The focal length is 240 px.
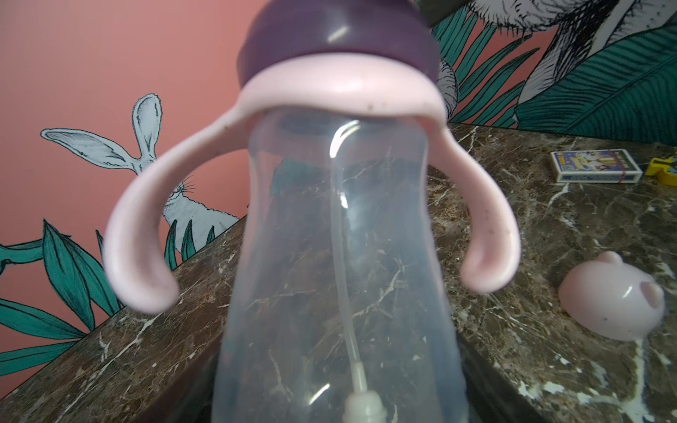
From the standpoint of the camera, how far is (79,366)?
377 millimetres

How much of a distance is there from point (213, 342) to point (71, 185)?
33.4 centimetres

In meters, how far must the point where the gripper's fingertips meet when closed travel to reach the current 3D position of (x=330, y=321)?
0.038

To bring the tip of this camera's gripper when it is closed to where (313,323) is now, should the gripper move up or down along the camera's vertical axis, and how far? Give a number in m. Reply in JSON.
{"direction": "up", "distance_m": 0.021}

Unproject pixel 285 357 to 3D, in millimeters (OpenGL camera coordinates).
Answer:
(-12, -36, -61)

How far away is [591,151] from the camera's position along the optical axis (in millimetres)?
386

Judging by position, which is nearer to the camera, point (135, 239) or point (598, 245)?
point (135, 239)

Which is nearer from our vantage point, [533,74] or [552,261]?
[552,261]

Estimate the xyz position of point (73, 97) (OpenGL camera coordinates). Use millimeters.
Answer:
(-395, 153, -361)

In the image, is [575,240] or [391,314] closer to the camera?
[391,314]

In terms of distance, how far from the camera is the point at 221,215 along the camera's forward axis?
0.562m

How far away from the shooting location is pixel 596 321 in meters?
0.232

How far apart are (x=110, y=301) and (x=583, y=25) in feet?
3.279

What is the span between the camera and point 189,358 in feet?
1.104

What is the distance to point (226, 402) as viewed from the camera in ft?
0.203

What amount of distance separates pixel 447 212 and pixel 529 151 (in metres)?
0.216

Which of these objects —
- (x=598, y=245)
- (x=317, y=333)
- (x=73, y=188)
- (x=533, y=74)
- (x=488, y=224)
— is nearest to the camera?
(x=317, y=333)

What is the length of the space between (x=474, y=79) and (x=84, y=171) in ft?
2.699

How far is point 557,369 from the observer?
22.7 centimetres

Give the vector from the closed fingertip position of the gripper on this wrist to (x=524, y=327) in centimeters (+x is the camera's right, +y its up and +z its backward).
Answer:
(20.9, -7.4, -16.2)

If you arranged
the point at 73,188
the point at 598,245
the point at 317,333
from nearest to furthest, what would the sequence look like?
the point at 317,333, the point at 598,245, the point at 73,188

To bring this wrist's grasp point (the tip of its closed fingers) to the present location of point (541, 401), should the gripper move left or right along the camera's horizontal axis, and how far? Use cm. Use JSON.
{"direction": "right", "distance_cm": 18.9}

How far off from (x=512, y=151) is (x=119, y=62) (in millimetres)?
713

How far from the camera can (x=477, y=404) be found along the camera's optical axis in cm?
6.6

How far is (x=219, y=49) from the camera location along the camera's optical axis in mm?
469

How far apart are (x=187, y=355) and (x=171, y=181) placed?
375 millimetres

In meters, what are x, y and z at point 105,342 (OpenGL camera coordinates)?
(-0.381, -0.216, -0.398)
